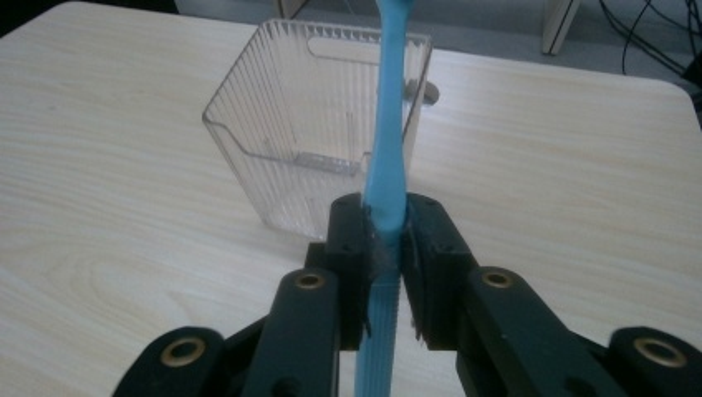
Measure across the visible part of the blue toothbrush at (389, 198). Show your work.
Actual size ~ 1.1 cm
Edges: (363, 197), (406, 199)
Size in the image = sqrt((406 - 363)**2 + (199 - 197)**2) = 43 px
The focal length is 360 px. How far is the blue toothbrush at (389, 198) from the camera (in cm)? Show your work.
Distance from the camera = focal length * actual size / size in the image = 360 * 1.1 / 43 = 9.2 cm
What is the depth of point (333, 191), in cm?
21.1
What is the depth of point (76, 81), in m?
0.399
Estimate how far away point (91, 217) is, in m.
0.290
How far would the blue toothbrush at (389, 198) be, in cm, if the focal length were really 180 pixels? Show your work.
Distance from the camera = focal length * actual size / size in the image = 180 * 1.1 / 43 = 4.6 cm
